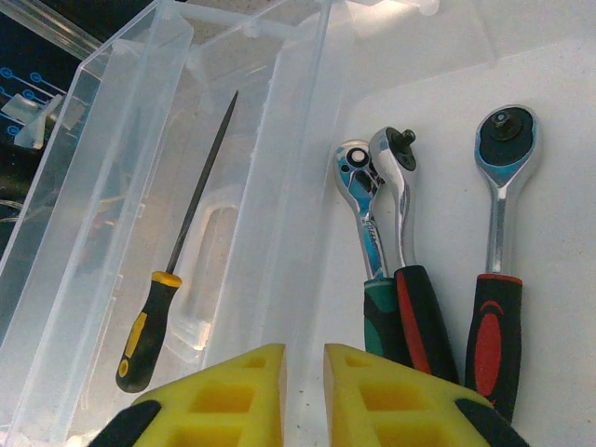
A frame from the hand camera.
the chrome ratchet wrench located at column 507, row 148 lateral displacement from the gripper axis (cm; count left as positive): -10
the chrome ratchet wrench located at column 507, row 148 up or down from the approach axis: up
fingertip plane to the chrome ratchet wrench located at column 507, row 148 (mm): 101
